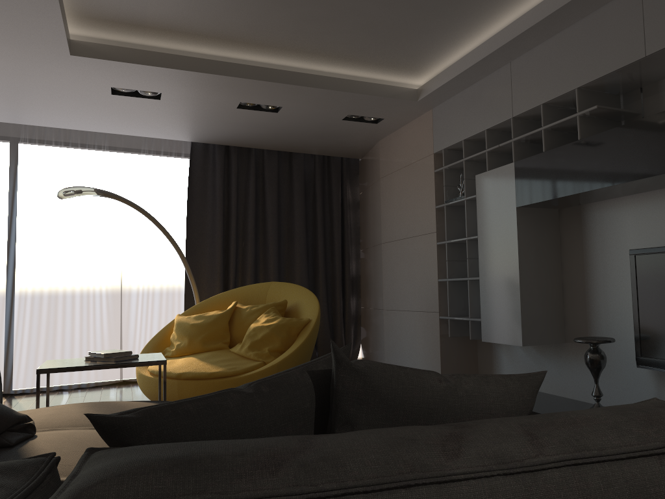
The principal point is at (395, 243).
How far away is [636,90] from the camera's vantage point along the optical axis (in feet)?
11.5

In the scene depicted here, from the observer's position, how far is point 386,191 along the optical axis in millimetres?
5940

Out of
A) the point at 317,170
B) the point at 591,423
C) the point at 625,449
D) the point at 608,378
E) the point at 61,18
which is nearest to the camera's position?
the point at 625,449

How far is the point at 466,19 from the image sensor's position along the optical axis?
12.5ft

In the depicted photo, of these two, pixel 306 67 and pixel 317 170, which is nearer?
pixel 306 67

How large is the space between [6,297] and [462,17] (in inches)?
194

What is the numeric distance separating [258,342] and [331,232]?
2798 millimetres

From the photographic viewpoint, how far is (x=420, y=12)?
3.69 metres

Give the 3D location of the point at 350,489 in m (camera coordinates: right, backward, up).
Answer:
(-0.06, -0.72, -0.31)

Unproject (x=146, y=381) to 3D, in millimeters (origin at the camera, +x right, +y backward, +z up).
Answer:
(-1826, -4189, -1011)

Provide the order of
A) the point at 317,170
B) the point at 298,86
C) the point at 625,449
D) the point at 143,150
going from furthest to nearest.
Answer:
the point at 317,170
the point at 143,150
the point at 298,86
the point at 625,449

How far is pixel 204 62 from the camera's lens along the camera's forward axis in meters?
4.13

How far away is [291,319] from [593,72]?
8.88 feet

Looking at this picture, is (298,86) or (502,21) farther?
(298,86)

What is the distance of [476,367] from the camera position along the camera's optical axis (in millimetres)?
5060

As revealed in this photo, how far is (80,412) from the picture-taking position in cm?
233

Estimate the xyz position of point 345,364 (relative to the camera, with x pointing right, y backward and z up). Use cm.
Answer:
(-9, -104, -22)

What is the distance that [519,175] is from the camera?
3.95m

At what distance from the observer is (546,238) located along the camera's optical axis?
4078 mm

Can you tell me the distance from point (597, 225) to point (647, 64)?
110cm

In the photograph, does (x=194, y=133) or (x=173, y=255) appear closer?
(x=194, y=133)

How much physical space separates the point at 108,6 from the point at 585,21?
9.53 ft

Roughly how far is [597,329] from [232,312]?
111 inches
